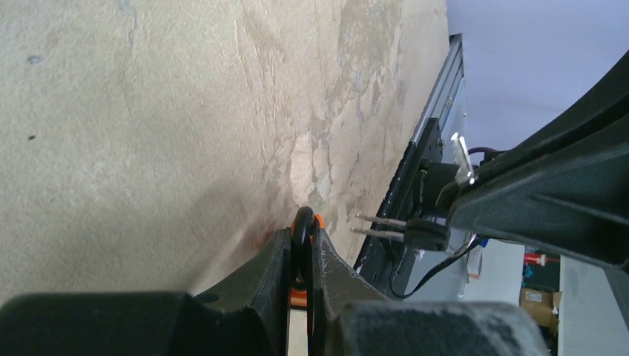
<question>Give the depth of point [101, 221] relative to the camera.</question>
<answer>10.4 cm</answer>
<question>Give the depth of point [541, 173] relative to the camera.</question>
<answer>13.1 cm</answer>
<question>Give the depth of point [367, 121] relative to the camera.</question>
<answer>26.9 cm</answer>
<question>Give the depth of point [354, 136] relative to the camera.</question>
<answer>25.2 cm</answer>
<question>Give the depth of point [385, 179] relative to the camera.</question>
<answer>31.4 cm</answer>
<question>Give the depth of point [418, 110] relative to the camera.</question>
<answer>38.5 cm</answer>
